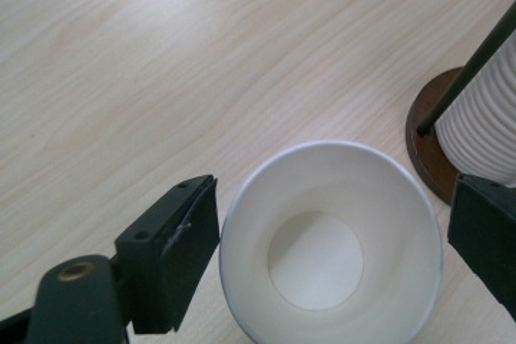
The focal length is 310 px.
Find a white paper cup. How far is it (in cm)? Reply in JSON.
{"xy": [330, 247], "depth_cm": 17.9}
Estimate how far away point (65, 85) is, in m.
0.21
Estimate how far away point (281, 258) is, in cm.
17.6
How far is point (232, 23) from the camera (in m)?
0.23
